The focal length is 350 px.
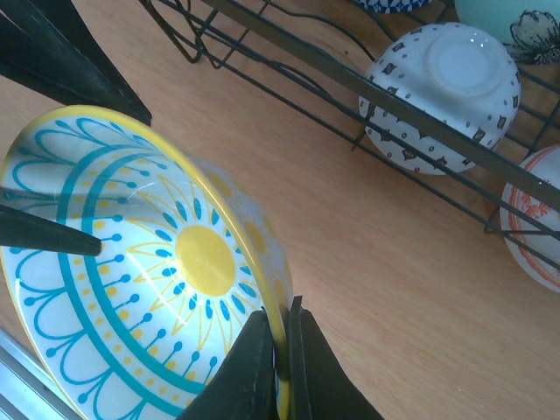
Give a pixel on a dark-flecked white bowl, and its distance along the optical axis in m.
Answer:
[437, 97], 0.223 m

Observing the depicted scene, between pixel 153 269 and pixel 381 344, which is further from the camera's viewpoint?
pixel 381 344

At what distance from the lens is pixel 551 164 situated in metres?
0.234

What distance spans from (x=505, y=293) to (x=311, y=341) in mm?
274

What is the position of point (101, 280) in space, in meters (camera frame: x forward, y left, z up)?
(0.148, 0.076, -0.032)

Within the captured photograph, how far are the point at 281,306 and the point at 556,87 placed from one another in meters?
0.331

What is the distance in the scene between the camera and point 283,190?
30.0cm

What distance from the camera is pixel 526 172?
138 mm

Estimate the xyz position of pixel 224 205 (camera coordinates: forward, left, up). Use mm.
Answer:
(78, 12, 1)

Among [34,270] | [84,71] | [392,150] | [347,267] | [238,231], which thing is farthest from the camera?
[347,267]

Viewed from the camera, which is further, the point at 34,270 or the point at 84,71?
the point at 34,270

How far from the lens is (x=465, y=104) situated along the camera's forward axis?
0.219 m

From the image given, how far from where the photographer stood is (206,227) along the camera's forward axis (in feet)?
0.444

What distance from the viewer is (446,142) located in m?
0.147

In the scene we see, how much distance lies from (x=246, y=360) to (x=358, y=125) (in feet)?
0.881

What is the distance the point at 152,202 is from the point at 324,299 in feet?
0.618

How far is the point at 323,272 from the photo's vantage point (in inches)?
11.40

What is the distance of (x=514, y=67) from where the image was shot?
22.9 cm
